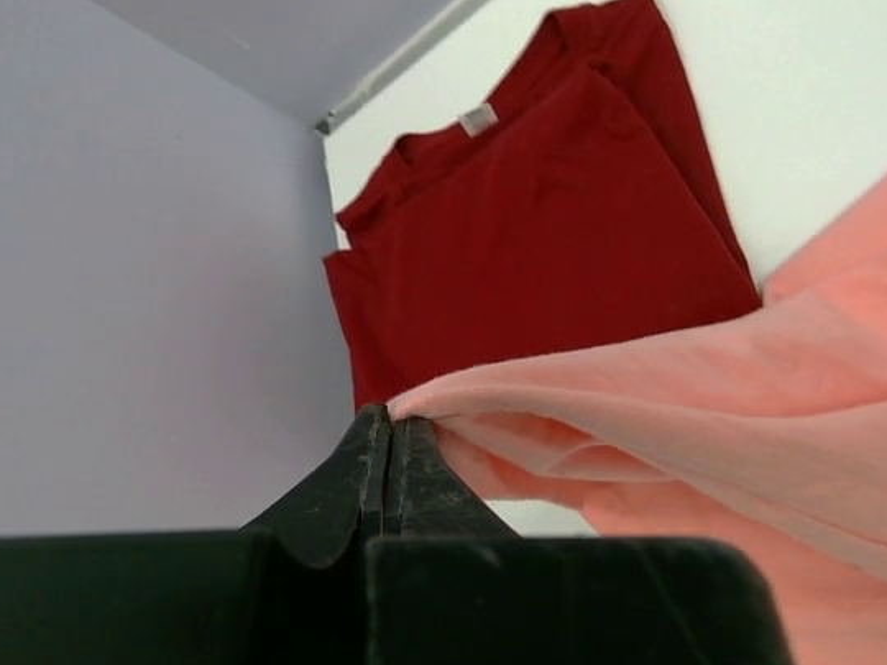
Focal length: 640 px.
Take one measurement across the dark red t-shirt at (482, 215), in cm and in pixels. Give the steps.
Physical size ≈ 28.0 cm
Opposite edges: (327, 265), (705, 144)
Apparent size = √((705 - 327)² + (265 - 144)²) = 397 px
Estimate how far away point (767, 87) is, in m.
0.358
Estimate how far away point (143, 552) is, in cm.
3.4
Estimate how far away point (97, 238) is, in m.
0.420
